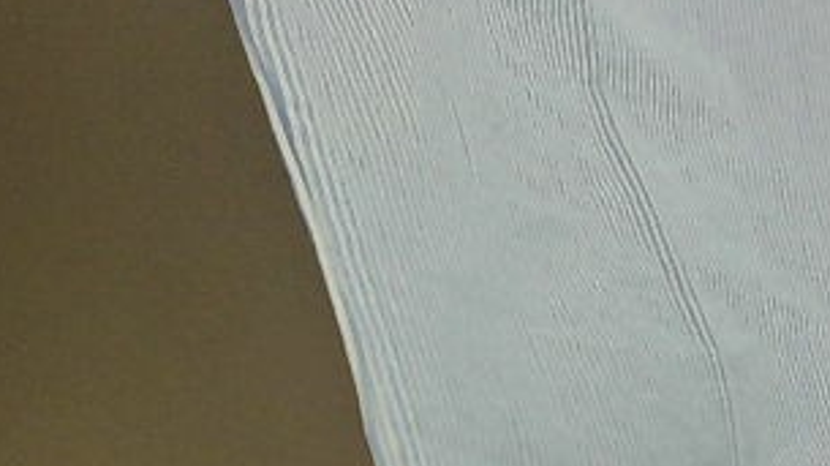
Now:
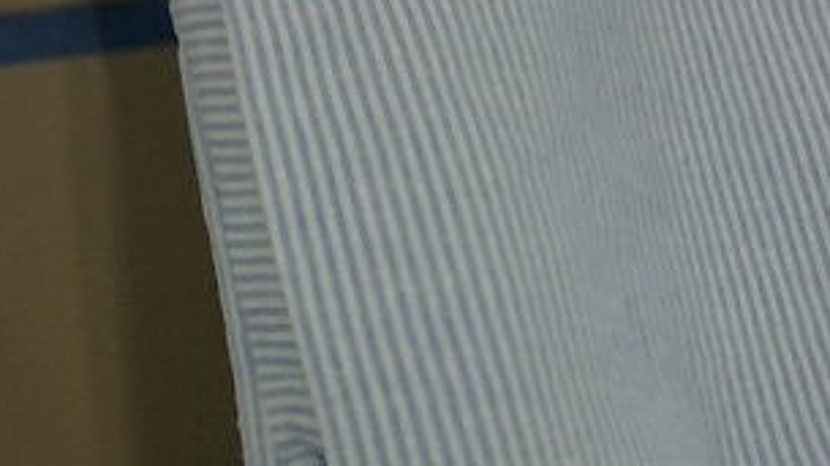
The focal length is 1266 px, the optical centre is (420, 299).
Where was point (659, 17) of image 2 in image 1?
out of view
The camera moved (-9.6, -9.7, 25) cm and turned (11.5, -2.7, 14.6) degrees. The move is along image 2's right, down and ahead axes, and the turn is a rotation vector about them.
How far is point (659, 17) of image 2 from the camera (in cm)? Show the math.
Same point in image 1: out of view, so can't triangulate
Estimated depth ~ 21.3 cm
